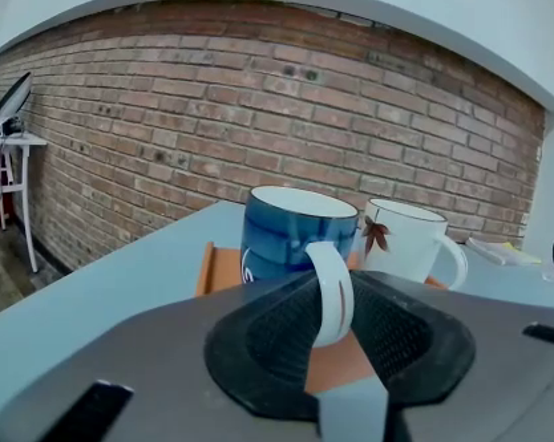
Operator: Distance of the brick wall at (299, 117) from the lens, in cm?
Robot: 53.0
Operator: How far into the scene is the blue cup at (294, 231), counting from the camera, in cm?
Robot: 11.1
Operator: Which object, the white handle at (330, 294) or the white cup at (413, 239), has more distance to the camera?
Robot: white cup
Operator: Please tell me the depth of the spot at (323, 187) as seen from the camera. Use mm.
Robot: 575
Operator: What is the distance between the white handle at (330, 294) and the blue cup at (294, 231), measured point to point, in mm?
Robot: 38
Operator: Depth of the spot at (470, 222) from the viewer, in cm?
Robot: 51.1
